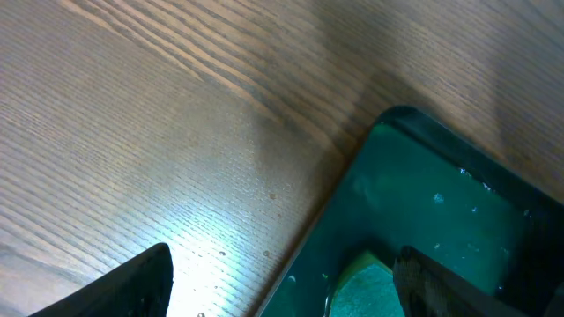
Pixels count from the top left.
Distance from the jaw tips to the green tray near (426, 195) along the approach axis?
14.1cm

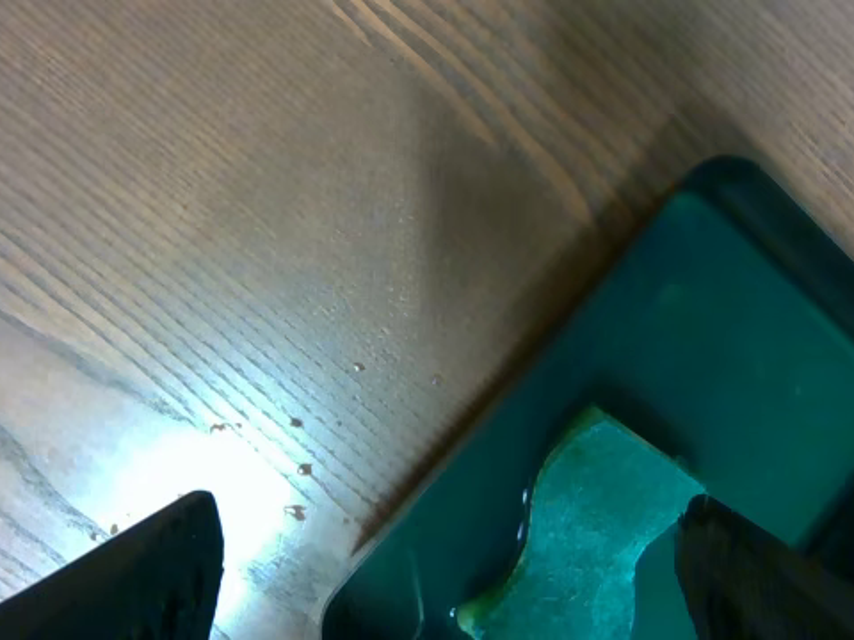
Distance from the jaw tips to the green sponge along the approach axis?
12.4cm

